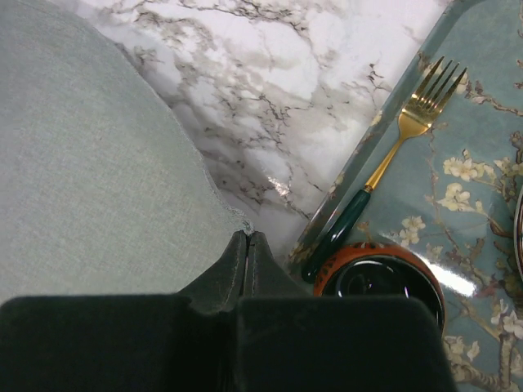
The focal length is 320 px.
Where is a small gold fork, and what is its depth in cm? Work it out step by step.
Pixel: (426, 104)
Edges: (303, 278), (448, 72)
Apparent size = sqrt((448 - 303)^2 + (278 - 72)^2) = 252 px
Physical size: about 19.1 cm
Distance = focal length * physical size / apparent size = 320 * 19.1 / 252 = 24.3 cm
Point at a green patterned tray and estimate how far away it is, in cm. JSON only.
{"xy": [444, 200], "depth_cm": 23.6}
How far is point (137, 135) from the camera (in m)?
0.287
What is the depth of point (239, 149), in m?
0.276
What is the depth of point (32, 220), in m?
0.315
